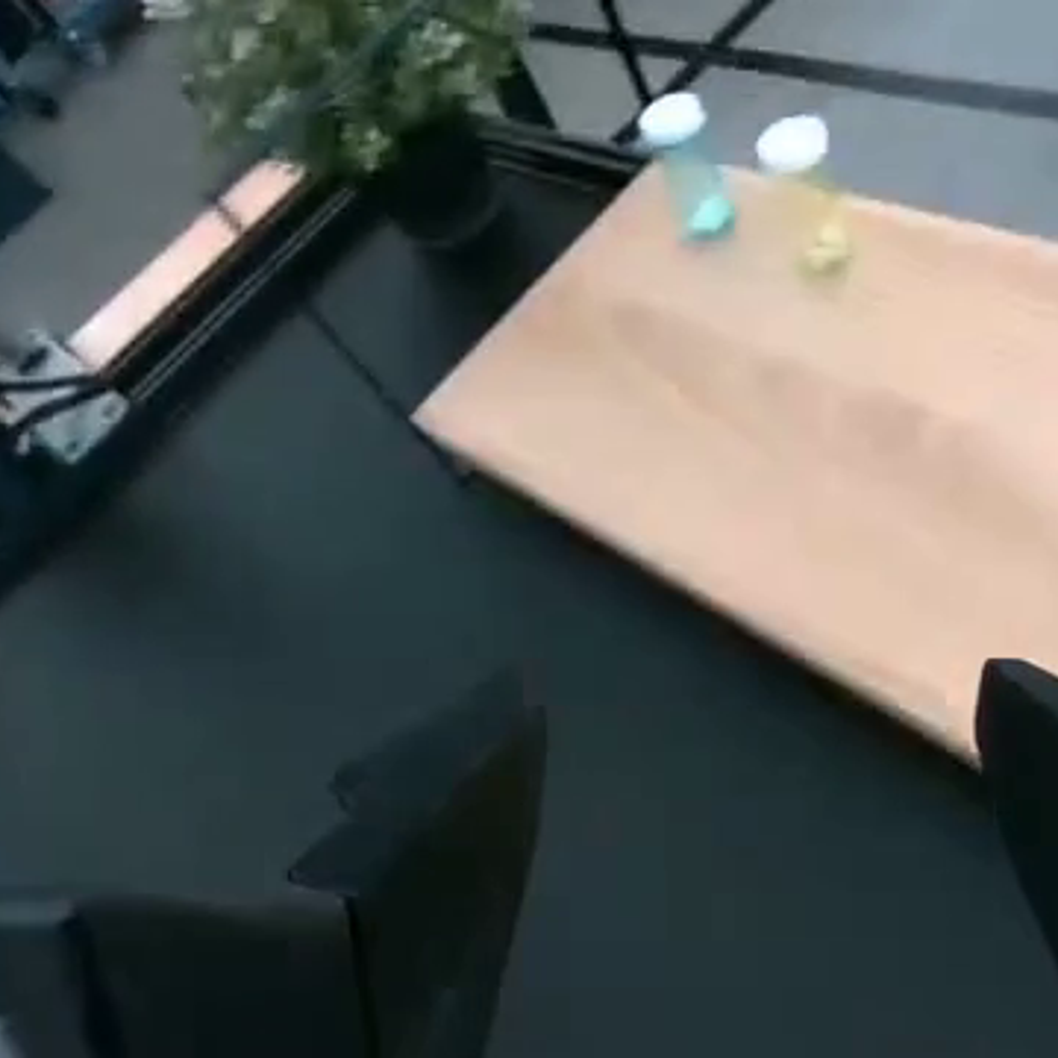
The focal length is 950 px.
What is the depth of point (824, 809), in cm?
32.7
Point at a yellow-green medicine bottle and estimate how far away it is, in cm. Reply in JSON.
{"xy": [792, 145], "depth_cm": 37.2}
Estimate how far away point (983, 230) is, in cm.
38.6
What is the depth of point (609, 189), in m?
0.57
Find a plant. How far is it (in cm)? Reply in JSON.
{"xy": [283, 48], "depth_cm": 44.3}
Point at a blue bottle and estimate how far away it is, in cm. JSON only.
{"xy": [674, 119], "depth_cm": 41.5}
